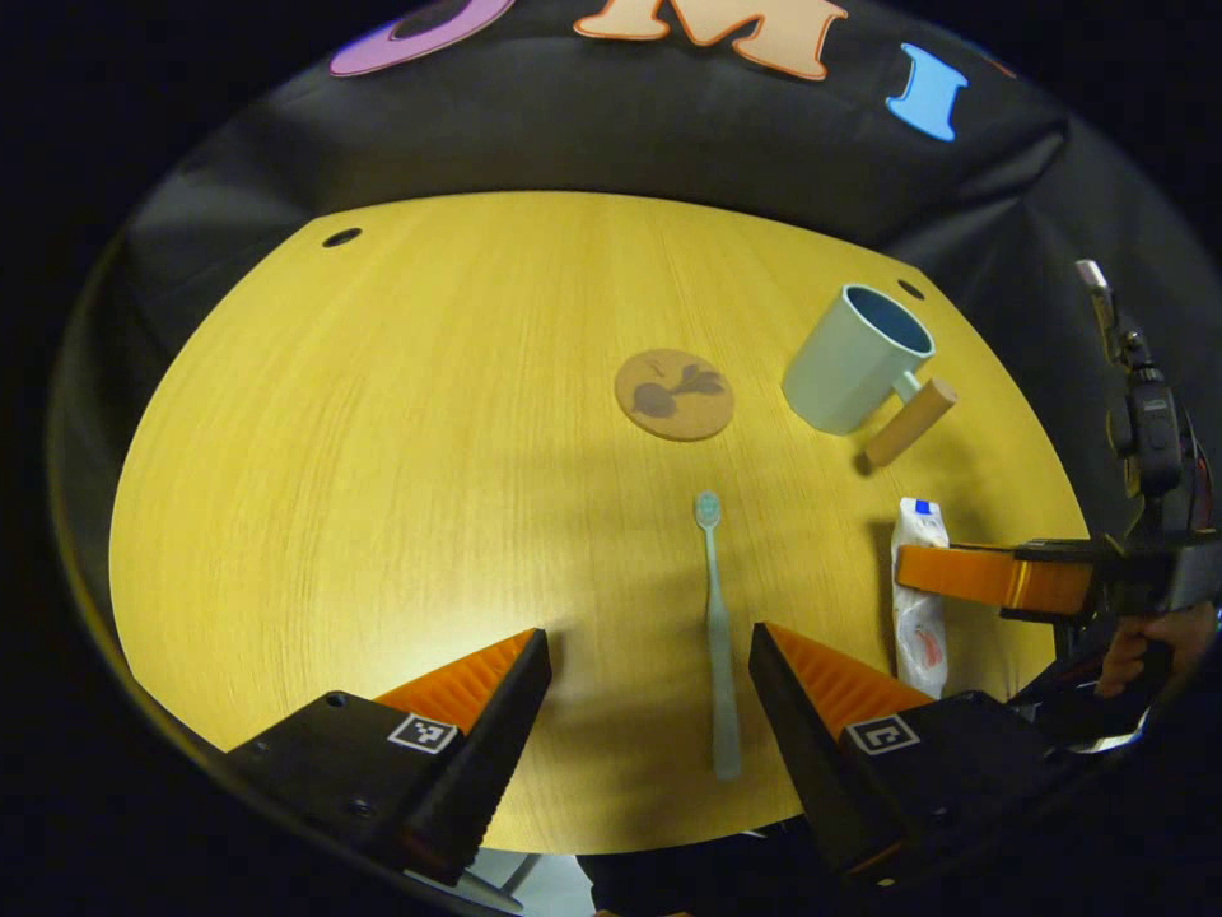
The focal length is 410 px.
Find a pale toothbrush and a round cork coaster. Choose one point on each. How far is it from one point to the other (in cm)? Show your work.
Pale toothbrush: at (709, 511), depth: about 22.5 cm
Round cork coaster: at (675, 396), depth: about 27.1 cm
Gap in the image plane: about 8.4 cm
Depth gap = 27.1 - 22.5 = 4.6 cm
Distance = sqrt(gap in the image plane^2 + depth gap^2) = sqrt(8.4^2 + 4.6^2) = 9.6 cm
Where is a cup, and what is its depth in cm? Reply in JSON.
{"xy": [867, 345], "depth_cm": 20.8}
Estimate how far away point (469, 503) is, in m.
0.205
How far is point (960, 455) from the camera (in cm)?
31.4
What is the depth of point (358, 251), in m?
0.304
